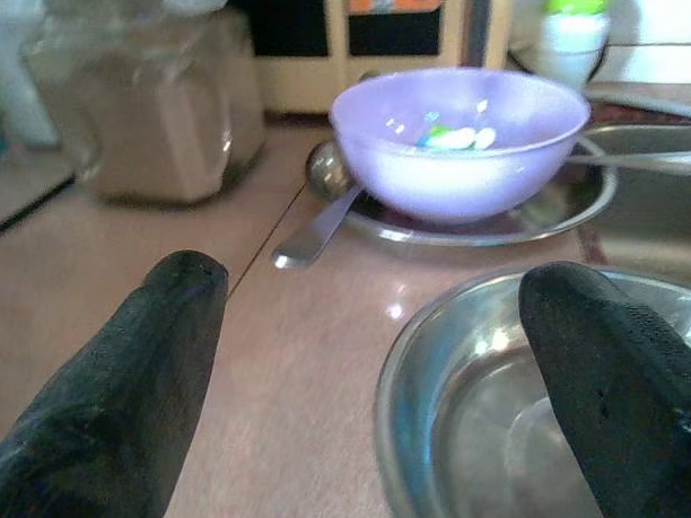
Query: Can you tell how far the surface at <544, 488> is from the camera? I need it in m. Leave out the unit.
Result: 0.151
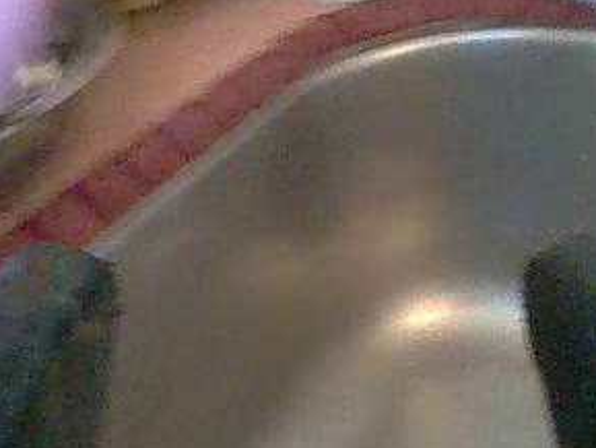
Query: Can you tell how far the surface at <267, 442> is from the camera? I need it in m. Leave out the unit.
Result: 0.297
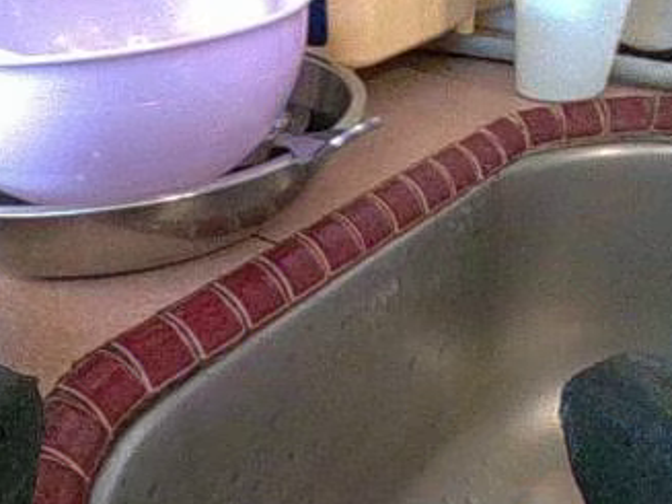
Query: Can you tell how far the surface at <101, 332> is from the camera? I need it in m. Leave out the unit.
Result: 0.210
